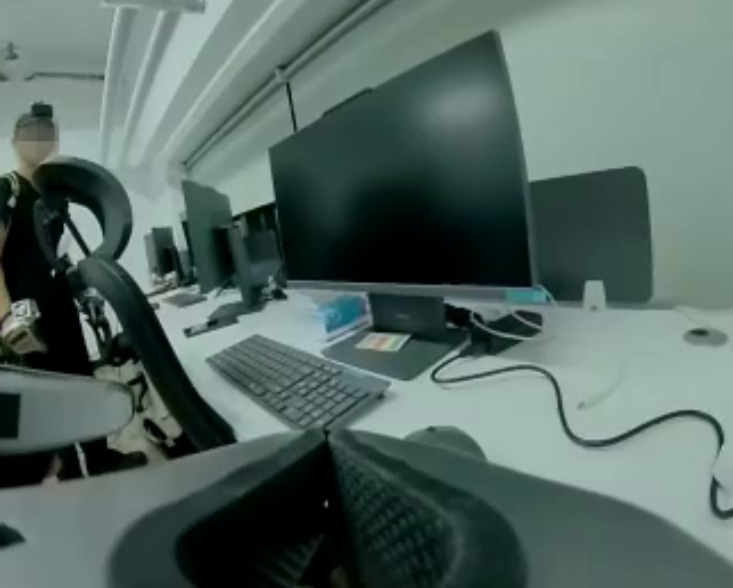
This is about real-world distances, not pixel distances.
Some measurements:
Q1. What's the length of the vector from point (401, 283) to point (317, 12)? Round it.
A1. It's about 46 inches.

Q2. What depth does the camera see point (192, 201) at? Round it.
A2. The camera is 34 inches from point (192, 201).

Q3. How far does the camera sit from point (401, 283)? Round it.
A3. Its depth is about 21 inches.

Q4. Camera-wise, point (563, 301) or point (429, 213), which is closer?
A4. Looks like point (429, 213).

Q5. Looking at this photo, what's the depth of point (303, 90)? Round it.
A5. Looks like 55 inches.

Q6. What distance is point (360, 42) from the camera at? Round it.
A6. The depth is 43 inches.

Q7. Tell me how far it is between point (563, 301) and point (360, 42). Round it.
A7. Looks like 45 inches.

Q8. What is the direct line distance between point (429, 213) and point (303, 90)? Round it.
A8. 51 inches or so.

